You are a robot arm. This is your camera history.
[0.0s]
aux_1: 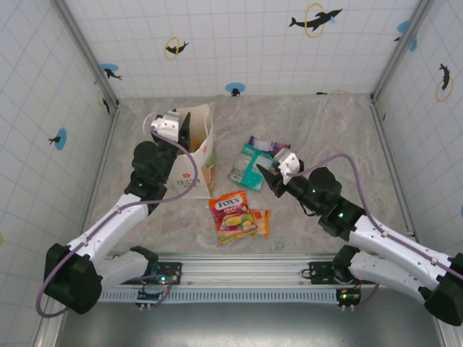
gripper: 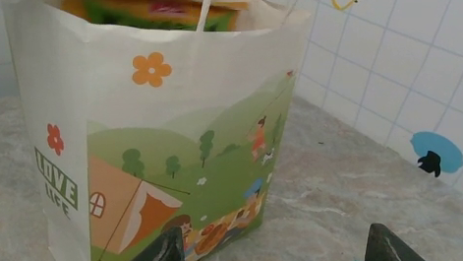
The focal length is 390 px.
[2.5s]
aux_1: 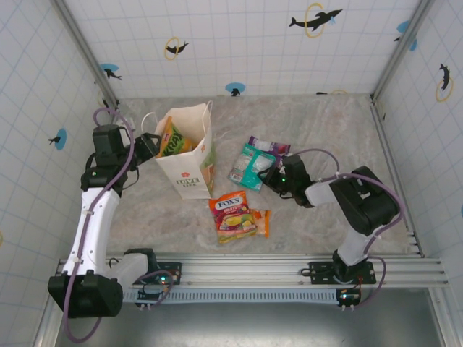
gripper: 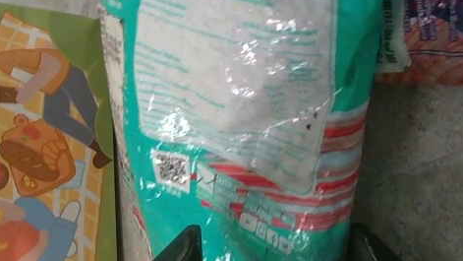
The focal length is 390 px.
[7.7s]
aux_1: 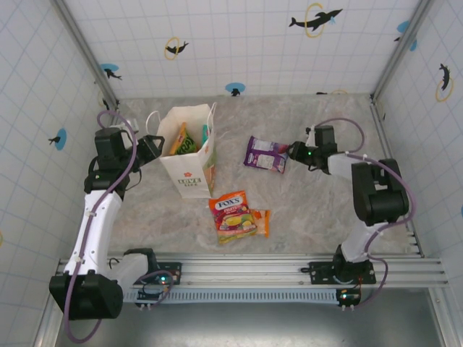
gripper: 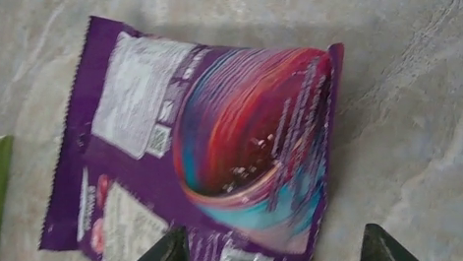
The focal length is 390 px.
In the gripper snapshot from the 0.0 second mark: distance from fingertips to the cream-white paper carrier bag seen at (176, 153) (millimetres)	217
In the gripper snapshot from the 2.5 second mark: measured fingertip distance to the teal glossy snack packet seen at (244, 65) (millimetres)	46
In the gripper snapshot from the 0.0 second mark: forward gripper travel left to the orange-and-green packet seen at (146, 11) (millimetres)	287
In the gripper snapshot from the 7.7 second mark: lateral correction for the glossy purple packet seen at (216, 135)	left
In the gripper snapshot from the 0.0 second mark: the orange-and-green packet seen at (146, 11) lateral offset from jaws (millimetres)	118 left
